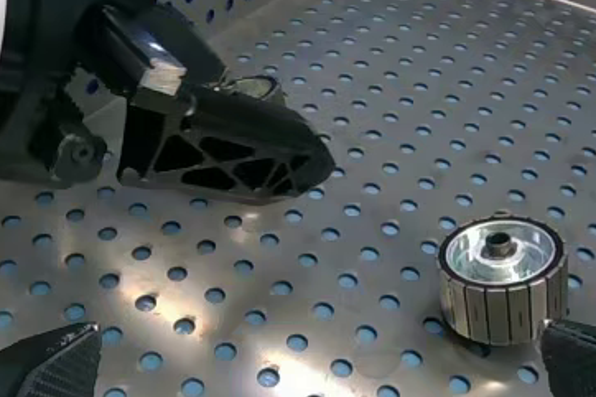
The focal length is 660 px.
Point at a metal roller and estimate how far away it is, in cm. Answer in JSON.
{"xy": [502, 264], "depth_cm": 19.4}
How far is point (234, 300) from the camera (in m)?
0.216
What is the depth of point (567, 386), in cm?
9.5
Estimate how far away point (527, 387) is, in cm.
19.8
